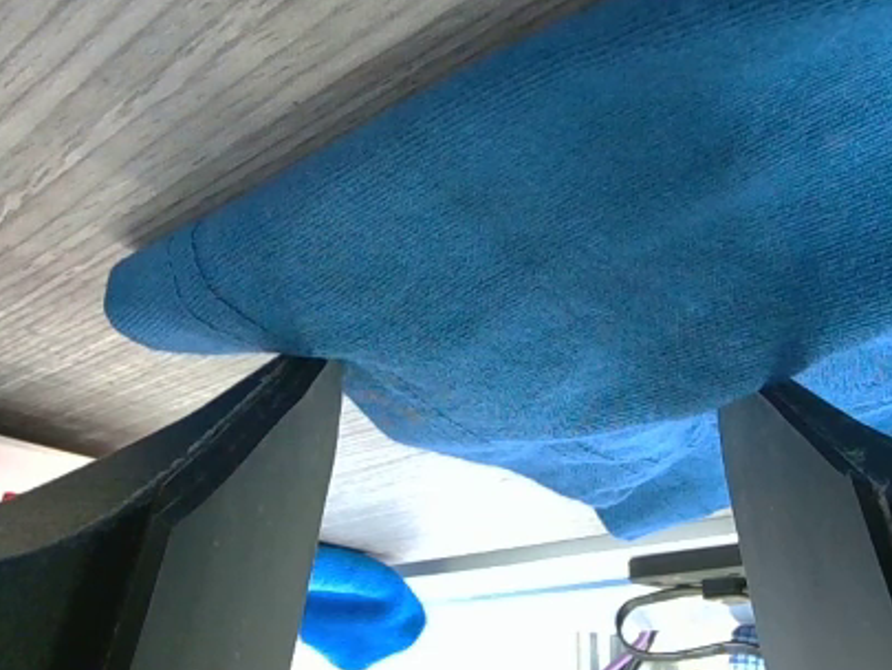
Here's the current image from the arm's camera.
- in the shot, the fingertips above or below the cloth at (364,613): above
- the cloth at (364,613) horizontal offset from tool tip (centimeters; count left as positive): 7.7
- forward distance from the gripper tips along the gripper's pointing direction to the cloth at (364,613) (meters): 0.042
